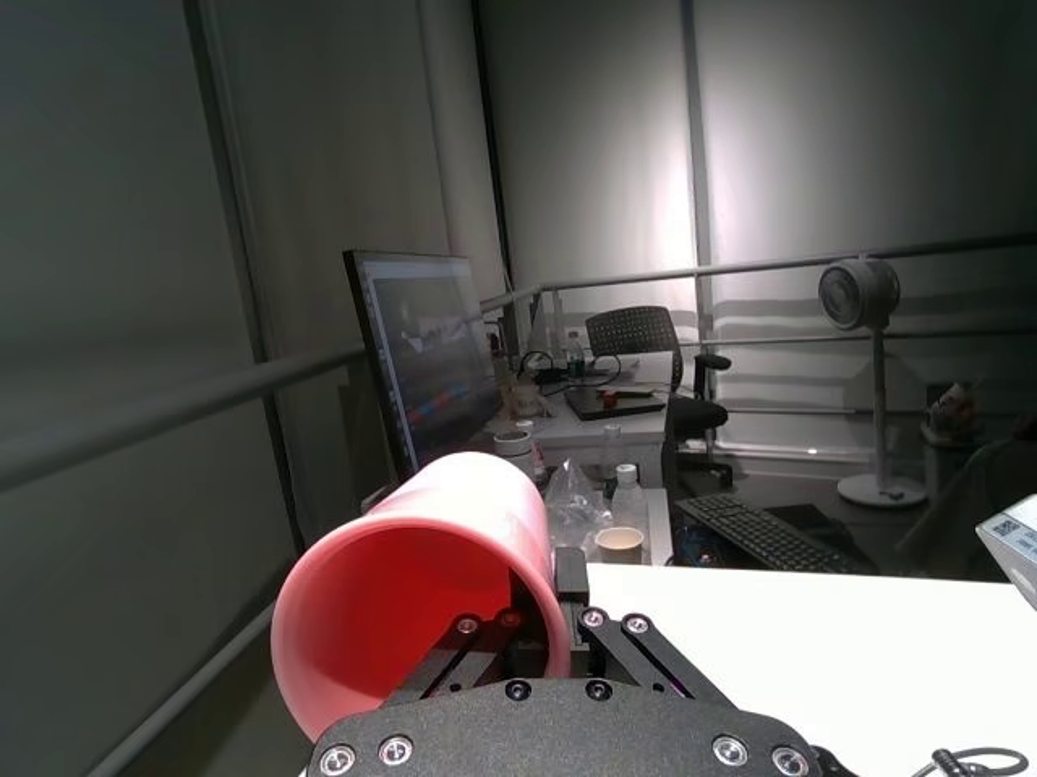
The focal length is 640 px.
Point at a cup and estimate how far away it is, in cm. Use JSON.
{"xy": [618, 543], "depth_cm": 98.2}
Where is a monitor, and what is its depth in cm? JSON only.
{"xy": [418, 311], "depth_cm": 115.4}
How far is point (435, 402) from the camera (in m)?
1.161
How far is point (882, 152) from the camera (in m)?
2.559
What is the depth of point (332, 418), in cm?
144.4
